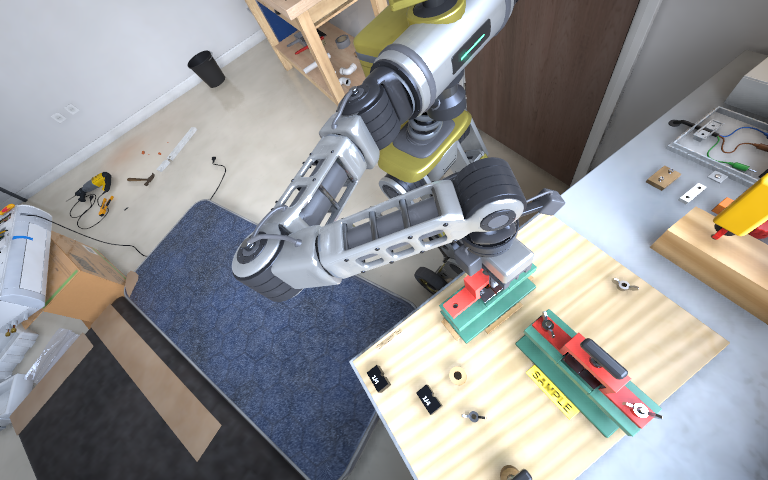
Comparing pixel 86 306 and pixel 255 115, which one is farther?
pixel 255 115

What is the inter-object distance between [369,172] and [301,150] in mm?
681

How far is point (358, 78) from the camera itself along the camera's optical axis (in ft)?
7.226

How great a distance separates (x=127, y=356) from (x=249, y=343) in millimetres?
811

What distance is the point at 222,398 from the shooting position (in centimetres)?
146.7

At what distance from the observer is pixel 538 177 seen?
66.47 inches

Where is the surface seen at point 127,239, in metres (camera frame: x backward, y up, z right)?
(-2.483, 0.004, -2.094)

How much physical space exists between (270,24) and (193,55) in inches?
42.67

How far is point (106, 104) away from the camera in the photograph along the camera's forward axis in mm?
3193

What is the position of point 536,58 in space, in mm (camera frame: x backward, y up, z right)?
(-1278, 763, 641)

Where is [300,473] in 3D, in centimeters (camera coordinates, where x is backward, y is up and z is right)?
(-120.1, -92.2, -33.0)

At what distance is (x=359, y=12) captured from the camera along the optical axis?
7.590 ft

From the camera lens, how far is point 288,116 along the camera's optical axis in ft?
8.745

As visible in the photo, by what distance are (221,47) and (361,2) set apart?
2099 mm

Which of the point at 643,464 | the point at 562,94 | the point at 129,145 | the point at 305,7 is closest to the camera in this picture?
the point at 643,464

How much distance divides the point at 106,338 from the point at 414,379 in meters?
2.161

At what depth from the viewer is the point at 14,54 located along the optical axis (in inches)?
104.43

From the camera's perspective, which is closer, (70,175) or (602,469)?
(602,469)

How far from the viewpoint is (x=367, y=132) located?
1.606ft

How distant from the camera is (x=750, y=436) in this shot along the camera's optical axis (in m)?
0.442

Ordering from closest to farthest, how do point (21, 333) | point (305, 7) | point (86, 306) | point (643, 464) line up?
point (643, 464)
point (305, 7)
point (86, 306)
point (21, 333)

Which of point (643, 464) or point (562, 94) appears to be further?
point (562, 94)

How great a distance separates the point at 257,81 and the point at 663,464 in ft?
12.248
